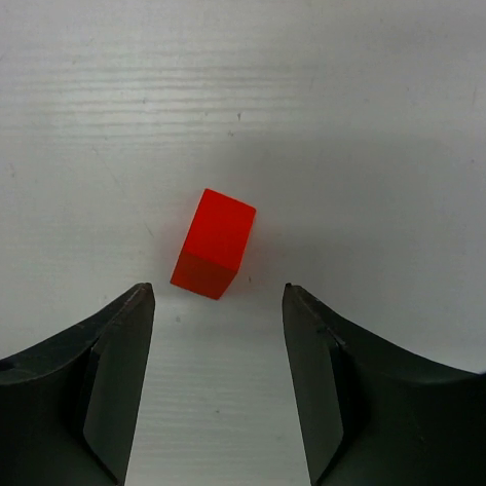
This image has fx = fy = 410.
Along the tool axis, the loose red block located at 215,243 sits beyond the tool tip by 26 mm.
